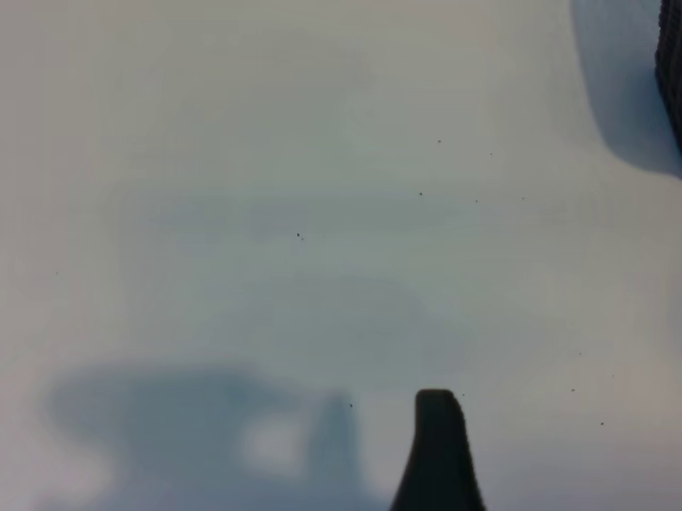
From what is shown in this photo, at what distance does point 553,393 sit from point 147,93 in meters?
0.31

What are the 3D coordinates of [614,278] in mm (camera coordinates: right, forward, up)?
(151, 315, -21)

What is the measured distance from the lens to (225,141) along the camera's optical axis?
35.6 centimetres

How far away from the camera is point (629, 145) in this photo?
1.193 feet

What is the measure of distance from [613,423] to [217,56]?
33.6 centimetres

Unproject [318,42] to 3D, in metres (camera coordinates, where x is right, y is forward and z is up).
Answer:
(-0.022, 0.404, 0.146)

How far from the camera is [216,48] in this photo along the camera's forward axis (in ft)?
1.30

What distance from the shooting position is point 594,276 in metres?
0.32

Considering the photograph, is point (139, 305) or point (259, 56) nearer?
point (139, 305)

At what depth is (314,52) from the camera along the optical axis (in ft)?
1.31

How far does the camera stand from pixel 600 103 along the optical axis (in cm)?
38.2

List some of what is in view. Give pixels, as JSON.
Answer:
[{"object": "basket", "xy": [672, 63]}]

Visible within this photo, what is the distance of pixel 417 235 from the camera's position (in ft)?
1.07

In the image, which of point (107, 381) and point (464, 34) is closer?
point (107, 381)

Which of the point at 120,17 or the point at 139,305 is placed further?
the point at 120,17

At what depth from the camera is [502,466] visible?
0.863 feet

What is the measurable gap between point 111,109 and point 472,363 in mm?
278

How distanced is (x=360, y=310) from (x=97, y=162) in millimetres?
189
